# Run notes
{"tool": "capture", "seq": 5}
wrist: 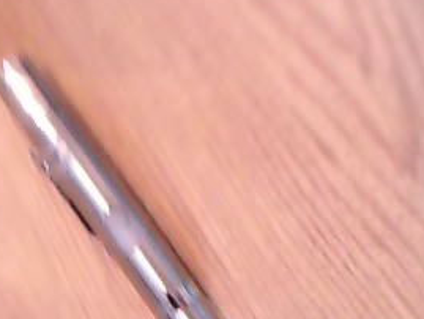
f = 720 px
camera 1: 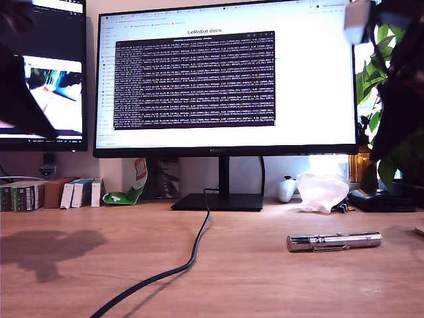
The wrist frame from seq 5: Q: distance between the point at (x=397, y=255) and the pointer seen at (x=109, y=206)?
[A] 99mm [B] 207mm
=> A
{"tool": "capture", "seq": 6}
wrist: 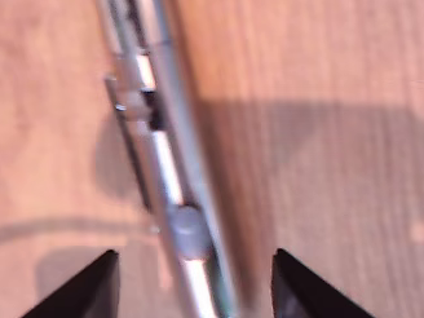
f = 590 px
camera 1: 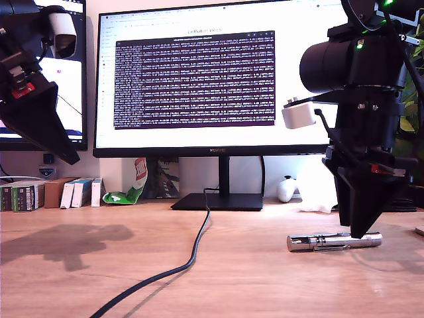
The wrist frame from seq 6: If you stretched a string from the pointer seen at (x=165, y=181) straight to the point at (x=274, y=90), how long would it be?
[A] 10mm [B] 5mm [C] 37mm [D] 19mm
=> C
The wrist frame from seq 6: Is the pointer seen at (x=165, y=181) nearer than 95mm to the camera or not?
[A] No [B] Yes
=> A
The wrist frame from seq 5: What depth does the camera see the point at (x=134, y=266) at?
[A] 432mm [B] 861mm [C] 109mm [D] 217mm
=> D
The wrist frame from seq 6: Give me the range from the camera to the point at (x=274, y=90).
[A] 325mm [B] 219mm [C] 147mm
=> C
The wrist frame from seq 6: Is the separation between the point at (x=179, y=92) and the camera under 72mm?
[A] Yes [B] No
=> B
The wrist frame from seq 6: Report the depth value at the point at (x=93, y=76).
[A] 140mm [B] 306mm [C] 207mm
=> A
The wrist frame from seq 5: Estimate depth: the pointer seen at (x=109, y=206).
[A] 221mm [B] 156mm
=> A
